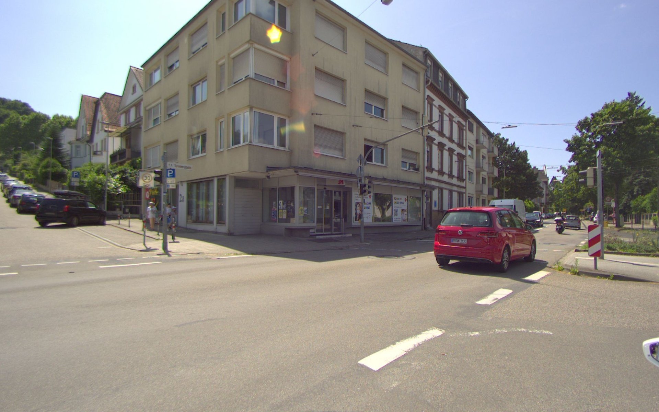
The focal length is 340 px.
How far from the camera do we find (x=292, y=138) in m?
17.3

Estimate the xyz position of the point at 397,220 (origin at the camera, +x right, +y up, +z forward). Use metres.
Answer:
(4.44, -0.80, 23.03)

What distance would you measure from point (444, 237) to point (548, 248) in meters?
7.66

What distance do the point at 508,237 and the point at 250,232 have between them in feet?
41.8

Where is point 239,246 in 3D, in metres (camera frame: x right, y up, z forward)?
(-3.65, -1.44, 13.33)

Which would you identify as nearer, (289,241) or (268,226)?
(289,241)

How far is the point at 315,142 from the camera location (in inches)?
723

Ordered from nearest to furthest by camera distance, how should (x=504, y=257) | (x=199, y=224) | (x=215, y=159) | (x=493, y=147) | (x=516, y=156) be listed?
(x=504, y=257) → (x=215, y=159) → (x=199, y=224) → (x=493, y=147) → (x=516, y=156)

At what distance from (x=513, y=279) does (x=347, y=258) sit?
179 inches

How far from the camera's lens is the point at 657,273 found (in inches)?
317

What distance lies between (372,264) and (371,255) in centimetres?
191

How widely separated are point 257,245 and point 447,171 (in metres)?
23.3

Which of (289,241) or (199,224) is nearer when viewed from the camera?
(289,241)

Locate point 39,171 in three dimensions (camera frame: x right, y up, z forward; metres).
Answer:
(-40.55, 4.99, 46.83)

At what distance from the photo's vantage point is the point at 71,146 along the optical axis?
54782mm

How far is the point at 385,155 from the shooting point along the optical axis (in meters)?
22.8

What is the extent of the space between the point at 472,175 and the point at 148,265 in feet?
128

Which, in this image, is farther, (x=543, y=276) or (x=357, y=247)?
(x=357, y=247)

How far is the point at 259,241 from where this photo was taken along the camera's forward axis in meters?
14.6

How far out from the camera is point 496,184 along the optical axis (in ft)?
179

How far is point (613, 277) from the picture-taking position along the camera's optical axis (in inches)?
295

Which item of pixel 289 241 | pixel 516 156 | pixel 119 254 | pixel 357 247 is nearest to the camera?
pixel 119 254

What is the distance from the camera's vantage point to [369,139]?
21819 millimetres
